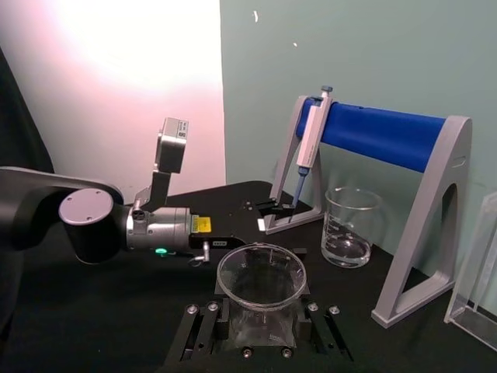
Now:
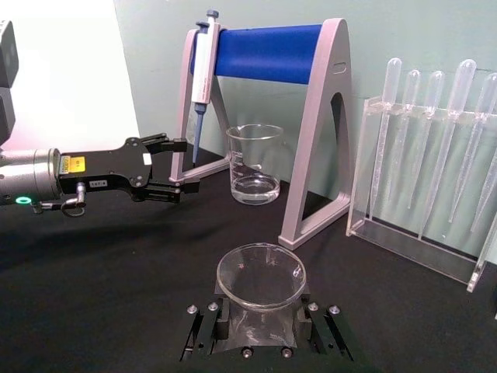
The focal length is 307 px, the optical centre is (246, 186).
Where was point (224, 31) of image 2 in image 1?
[335, 104]
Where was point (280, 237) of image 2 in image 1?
[374, 312]
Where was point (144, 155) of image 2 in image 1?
[259, 220]
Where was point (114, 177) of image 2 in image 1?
[234, 240]
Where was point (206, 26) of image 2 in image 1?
[320, 99]
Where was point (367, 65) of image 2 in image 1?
[485, 153]
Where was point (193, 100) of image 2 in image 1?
[298, 163]
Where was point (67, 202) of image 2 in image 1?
[195, 258]
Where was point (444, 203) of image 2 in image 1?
out of view
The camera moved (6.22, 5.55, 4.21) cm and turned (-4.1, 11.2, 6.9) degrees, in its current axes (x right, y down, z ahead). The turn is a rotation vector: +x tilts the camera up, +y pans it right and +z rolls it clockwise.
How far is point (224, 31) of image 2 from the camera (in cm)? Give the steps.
Same point in image 1: (335, 104)
Lens distortion: small
Without the rotation = (335, 104) rotated by (4.1, -11.2, -6.9) degrees = (263, 77)
Disparity in y = 77 − 31 = 46 px
Pixels from centre = 77 − 186 = -109 px
Depth = (focal length × move down − pixels from centre × move ahead) / disparity = (307 × 5.55 − (-109) × 4.21) / 46 = (1703.85 − (-458.89)) / 46 = 2162.74 / 46 = 47.0 cm
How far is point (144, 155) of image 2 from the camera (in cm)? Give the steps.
Same point in image 1: (259, 220)
Lens distortion: small
Without the rotation = (259, 220) rotated by (4.1, -11.2, -6.9) degrees = (202, 200)
Disparity in x = 202 − 144 = 58 px
Pixels from centre = 202 − 246 = -44 px
Depth = (focal length × move right − pixels from centre × move ahead) / disparity = (307 × 6.22 − (-44) × 4.21) / 58 = (1909.54 − (-185.24)) / 58 = 2094.78 / 58 = 36.1 cm
